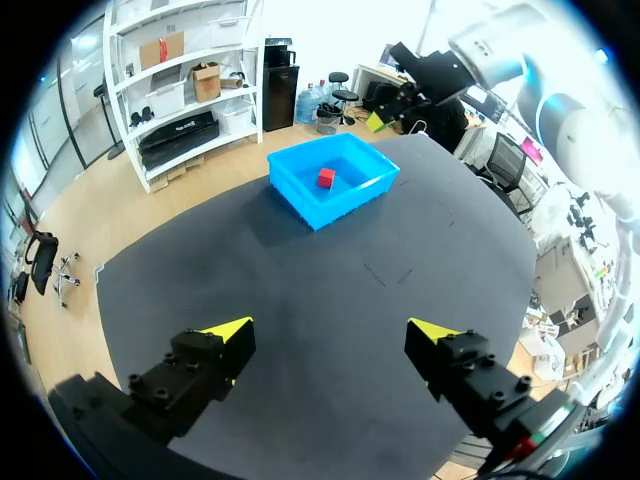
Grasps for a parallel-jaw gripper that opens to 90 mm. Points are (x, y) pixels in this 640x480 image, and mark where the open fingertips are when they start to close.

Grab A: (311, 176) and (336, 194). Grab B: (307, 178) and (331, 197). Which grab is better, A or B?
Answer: A

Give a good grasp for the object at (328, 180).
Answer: [[313, 180], [337, 185]]

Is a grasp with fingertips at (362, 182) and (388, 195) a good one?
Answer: Yes

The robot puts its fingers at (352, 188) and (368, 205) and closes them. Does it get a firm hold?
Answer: Yes

